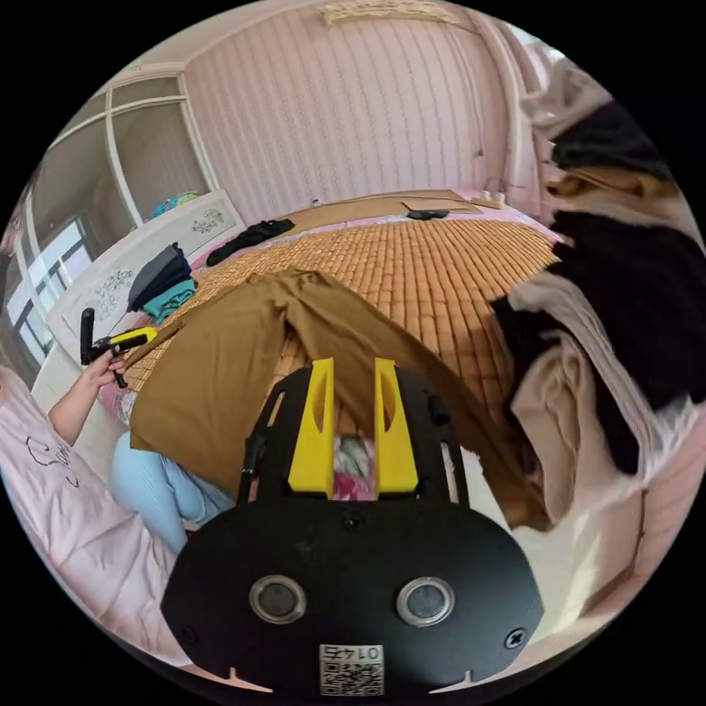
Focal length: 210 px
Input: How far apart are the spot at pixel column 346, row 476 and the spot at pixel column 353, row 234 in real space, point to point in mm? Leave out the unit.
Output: 737
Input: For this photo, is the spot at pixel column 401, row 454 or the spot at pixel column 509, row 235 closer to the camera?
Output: spot at pixel column 401, row 454
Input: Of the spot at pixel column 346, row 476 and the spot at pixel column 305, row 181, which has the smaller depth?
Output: spot at pixel column 346, row 476
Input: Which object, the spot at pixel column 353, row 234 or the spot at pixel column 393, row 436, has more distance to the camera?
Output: spot at pixel column 353, row 234
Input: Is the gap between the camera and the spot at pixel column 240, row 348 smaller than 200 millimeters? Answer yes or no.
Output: no
